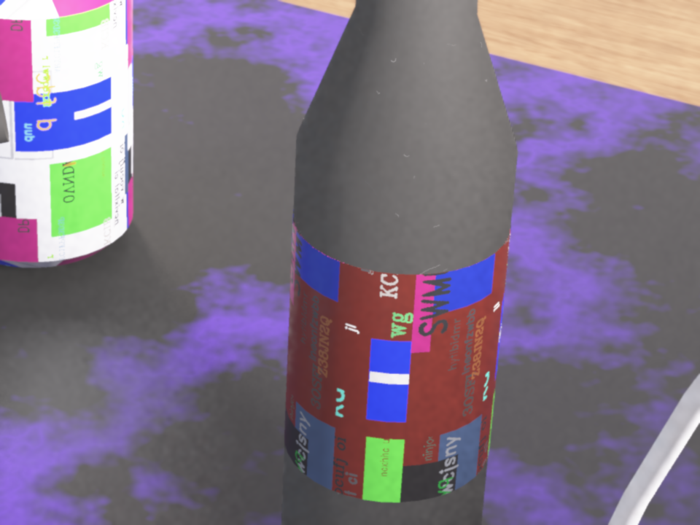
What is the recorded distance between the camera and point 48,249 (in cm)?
78.2

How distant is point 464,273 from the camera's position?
583mm

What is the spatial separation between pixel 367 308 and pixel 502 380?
0.168m

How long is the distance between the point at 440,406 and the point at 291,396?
0.046m

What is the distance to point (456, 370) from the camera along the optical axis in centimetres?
59.9

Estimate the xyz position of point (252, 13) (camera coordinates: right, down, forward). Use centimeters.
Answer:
(-4.4, -11.2, 98.8)

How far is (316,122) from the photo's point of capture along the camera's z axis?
57.8 centimetres

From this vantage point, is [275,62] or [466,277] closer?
[466,277]

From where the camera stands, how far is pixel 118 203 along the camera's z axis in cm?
79.4

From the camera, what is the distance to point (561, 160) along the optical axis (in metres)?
0.882

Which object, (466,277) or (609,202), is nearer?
(466,277)

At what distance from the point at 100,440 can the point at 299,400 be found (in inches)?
4.33

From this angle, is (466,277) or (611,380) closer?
(466,277)

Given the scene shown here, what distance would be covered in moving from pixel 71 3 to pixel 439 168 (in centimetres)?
22.0

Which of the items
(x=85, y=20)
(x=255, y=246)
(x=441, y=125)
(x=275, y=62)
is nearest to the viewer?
(x=441, y=125)

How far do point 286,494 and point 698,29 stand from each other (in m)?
2.666

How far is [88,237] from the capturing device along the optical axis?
2.583ft

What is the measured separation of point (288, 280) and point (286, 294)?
1.0cm

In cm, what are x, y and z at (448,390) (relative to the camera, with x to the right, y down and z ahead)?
(2.7, 3.5, 60.1)

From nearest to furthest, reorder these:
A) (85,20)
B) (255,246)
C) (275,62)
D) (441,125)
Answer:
(441,125) → (85,20) → (255,246) → (275,62)

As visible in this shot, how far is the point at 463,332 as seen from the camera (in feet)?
1.947

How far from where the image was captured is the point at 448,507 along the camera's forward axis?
2.048 ft

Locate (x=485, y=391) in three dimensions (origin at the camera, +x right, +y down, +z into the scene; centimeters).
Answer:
(3.8, 3.6, 61.5)
